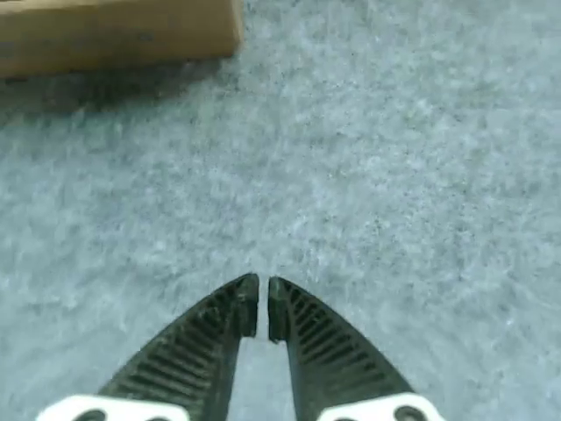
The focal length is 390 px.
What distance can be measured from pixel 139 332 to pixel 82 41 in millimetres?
137

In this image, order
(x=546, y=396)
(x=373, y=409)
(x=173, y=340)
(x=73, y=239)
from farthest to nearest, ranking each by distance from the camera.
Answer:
(x=73, y=239), (x=546, y=396), (x=173, y=340), (x=373, y=409)

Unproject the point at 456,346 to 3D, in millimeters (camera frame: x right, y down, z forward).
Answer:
(74, 61, 179)

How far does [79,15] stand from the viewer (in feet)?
0.529

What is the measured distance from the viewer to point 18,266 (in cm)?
19.8

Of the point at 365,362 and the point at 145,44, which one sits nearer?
the point at 365,362

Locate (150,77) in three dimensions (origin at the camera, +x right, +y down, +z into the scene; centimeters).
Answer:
(-7.3, -6.9, 20.6)

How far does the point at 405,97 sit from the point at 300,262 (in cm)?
9.6

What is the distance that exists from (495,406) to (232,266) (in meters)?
0.134

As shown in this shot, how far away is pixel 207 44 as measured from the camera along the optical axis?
19.1cm

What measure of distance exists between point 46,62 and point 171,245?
0.111m

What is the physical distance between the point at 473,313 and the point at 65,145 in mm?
217

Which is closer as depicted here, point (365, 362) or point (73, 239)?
point (365, 362)

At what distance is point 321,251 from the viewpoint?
189 millimetres

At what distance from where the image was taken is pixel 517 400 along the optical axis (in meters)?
0.174

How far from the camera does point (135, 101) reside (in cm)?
20.5

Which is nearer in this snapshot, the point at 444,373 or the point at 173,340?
the point at 173,340

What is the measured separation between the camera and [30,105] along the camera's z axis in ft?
0.687

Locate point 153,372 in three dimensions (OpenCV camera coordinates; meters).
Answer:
(-0.029, 0.034, 0.084)

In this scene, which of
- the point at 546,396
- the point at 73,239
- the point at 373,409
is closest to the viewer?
the point at 373,409

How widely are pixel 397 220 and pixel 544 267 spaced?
68mm

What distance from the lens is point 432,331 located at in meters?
0.181

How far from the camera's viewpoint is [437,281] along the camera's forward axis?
0.601 ft
